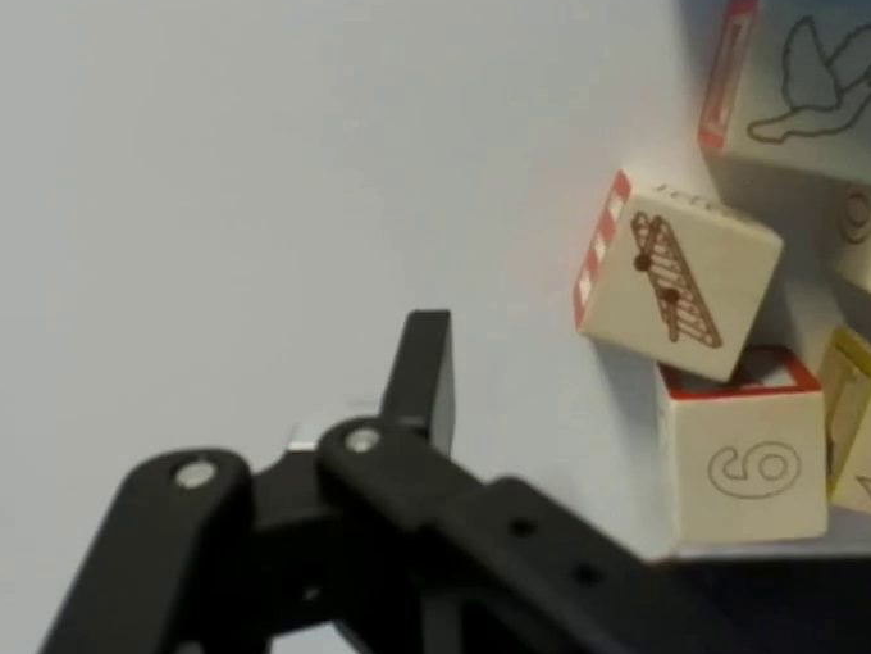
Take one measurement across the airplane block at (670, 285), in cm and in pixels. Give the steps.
Physical span ≈ 3.1 cm
Endpoints: (645, 355), (703, 198)
Span in pixels = sqrt((703 - 645)^2 + (355 - 198)^2) = 167 px
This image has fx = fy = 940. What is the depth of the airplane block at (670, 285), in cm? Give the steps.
Depth = focal length * physical span / span in pixels = 940 * 3.1 / 167 = 17.4 cm
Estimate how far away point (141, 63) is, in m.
0.196
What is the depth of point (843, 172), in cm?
17.0
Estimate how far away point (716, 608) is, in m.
0.079
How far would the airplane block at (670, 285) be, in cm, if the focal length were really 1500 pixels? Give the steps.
Depth = focal length * physical span / span in pixels = 1500 * 3.1 / 167 = 27.8 cm
